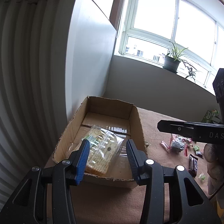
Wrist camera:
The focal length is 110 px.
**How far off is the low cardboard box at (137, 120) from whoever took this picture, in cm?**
It's roughly 29.3 cm from the lens.

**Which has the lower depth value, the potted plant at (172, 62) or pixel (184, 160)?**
It's pixel (184, 160).

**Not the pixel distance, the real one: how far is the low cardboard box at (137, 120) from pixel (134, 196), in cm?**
Close to 19.7 cm.

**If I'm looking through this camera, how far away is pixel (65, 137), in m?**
Approximately 0.194 m.

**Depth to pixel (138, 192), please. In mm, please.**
It's 166 mm away.

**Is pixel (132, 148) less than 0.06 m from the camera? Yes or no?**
No

